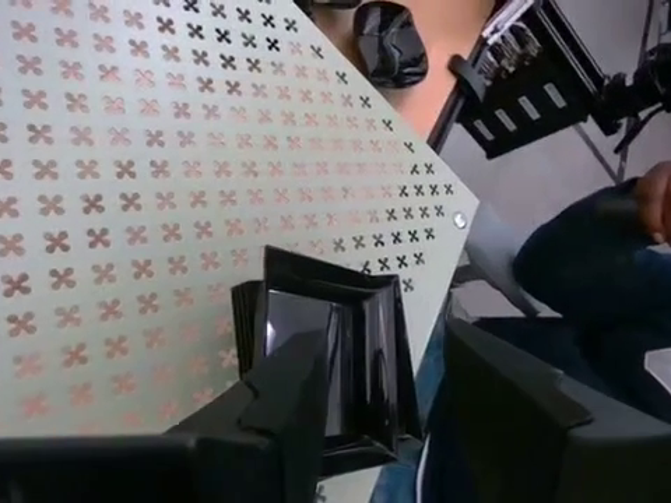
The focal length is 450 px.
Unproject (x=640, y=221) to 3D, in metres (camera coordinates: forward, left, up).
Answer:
(0.415, -0.284, 0.028)

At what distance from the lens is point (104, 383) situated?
13.4 cm

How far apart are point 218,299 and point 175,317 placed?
1.6 centimetres

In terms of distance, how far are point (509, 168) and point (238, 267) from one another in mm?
2141

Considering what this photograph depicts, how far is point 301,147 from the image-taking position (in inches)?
7.60

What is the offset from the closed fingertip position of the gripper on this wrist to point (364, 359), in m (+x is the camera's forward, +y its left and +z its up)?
(0.045, 0.001, -0.017)

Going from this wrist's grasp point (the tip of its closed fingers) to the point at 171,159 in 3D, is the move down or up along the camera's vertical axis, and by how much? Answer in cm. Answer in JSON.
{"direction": "up", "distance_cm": 5.2}

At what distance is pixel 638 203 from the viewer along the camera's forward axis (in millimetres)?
417

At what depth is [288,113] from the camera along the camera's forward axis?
0.193 metres

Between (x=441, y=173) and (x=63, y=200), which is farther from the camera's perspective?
(x=441, y=173)

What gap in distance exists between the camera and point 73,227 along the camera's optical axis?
13.8 cm

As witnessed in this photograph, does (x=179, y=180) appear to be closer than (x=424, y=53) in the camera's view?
Yes

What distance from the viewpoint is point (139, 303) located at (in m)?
0.144

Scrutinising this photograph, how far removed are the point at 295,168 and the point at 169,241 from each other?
62mm

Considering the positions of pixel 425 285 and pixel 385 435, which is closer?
pixel 385 435

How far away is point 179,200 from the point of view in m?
0.159

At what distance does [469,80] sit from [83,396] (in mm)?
508

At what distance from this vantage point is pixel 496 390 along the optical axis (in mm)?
76

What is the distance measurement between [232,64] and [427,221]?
11.6 cm

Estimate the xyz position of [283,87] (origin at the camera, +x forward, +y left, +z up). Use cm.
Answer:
(19.4, 2.2, 7.0)

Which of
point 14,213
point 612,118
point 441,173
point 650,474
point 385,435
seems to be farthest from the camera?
point 612,118

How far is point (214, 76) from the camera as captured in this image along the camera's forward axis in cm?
17.7

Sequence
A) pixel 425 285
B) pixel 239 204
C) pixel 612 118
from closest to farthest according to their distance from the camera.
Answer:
pixel 239 204 → pixel 425 285 → pixel 612 118

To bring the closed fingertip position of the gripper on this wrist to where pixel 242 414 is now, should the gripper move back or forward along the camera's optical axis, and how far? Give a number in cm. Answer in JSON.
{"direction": "back", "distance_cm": 4.6}

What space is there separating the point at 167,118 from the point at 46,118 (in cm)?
3.7

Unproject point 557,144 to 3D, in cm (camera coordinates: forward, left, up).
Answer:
(239.8, -118.1, 57.0)

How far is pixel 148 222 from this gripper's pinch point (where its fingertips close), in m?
0.089
